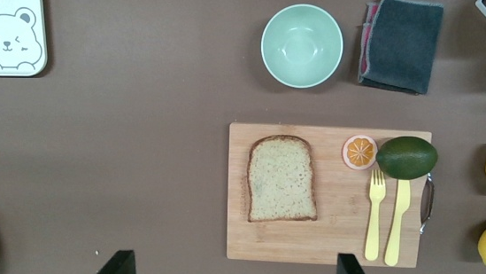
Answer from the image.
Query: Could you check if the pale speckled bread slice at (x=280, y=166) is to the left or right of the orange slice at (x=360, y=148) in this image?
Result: left
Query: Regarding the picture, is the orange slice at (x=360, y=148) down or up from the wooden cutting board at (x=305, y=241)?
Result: up
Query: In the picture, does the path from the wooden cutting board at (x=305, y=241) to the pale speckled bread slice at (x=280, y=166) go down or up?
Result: up
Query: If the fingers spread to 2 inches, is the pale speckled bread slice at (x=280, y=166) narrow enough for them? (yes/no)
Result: no
